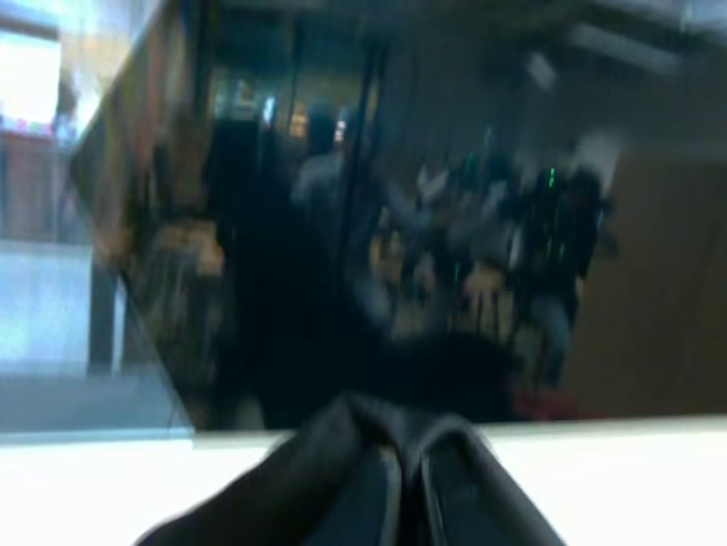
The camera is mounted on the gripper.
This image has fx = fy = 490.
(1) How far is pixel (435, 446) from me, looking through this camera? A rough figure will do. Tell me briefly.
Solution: Maybe 79 millimeters.
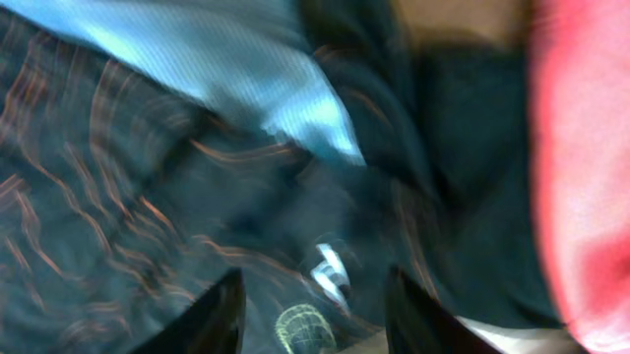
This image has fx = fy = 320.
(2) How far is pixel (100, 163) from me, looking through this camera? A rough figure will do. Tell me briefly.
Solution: Maybe 159 millimeters.
